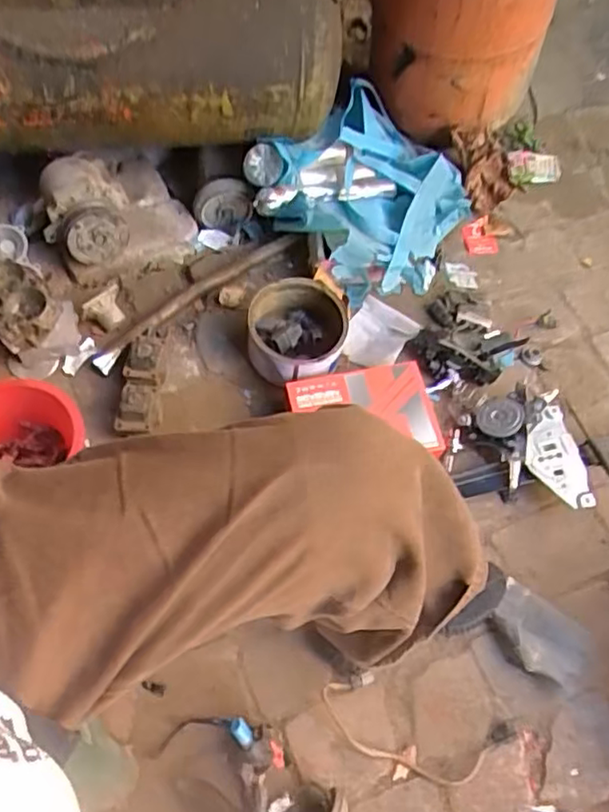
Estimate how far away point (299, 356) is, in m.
0.936
